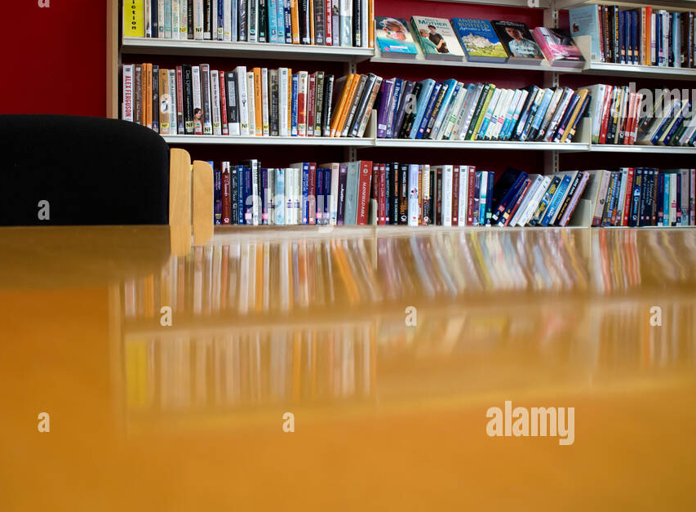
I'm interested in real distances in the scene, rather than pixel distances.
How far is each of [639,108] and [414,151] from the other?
3.63ft

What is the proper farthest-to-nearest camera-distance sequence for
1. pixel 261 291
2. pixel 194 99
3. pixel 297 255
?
pixel 194 99
pixel 297 255
pixel 261 291

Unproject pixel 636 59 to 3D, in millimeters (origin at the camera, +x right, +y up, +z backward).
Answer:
(1370, 938, -3875)

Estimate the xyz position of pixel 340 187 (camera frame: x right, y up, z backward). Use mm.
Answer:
(-34, 297, -3426)

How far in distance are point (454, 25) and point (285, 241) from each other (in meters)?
3.34

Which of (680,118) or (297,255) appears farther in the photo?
(680,118)

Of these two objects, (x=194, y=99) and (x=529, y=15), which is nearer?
(x=194, y=99)

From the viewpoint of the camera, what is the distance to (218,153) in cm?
348

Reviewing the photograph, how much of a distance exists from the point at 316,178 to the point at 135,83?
853 mm

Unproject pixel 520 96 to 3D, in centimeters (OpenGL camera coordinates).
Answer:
(77, 72, -364)

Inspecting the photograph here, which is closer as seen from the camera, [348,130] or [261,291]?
[261,291]

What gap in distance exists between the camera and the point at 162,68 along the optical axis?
10.5 ft

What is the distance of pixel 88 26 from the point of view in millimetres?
3332

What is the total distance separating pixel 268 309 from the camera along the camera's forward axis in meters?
0.22

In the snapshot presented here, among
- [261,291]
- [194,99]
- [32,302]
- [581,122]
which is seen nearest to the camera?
[32,302]

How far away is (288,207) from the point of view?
337 cm

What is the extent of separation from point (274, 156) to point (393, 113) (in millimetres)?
581

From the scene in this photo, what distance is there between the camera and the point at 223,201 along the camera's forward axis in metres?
3.28

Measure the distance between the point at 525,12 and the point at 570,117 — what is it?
2.05 ft

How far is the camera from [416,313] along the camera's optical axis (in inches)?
8.3

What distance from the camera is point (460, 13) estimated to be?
12.7 ft

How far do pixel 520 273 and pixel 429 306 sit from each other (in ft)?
0.38

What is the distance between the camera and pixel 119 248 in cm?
47
